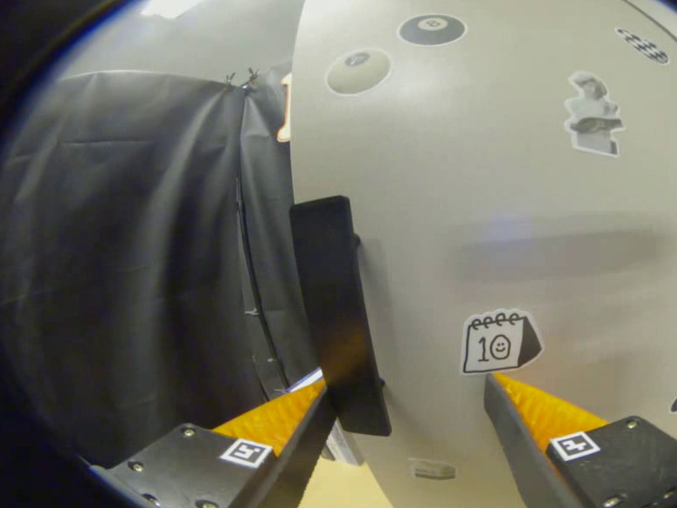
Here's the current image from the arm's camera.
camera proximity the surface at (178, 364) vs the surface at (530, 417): The surface at (530, 417)
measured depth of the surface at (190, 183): 71.2 cm
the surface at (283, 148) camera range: 77.2 cm
